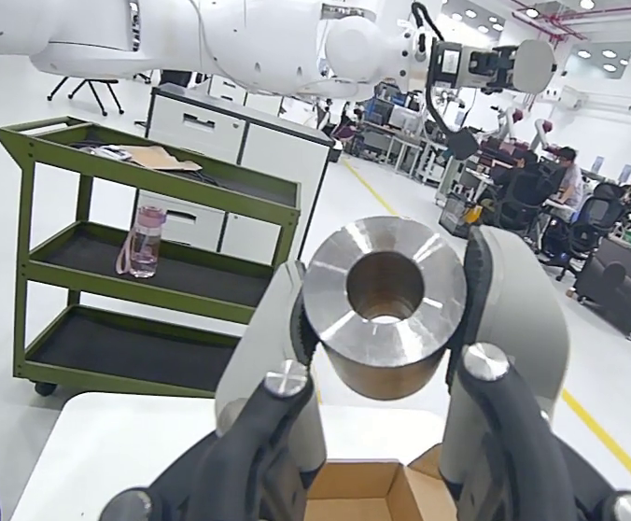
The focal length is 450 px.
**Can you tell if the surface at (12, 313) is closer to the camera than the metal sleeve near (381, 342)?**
no

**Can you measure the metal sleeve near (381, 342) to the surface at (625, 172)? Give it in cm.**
Around 646.2 cm.

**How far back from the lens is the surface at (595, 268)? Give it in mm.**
It's 3184 mm away.

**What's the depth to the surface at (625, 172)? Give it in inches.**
The camera is 200.5 in from the surface at (625, 172).

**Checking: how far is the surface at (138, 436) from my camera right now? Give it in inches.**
25.4 in, roughly.

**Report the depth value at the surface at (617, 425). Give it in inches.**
Estimated at 71.6 in.

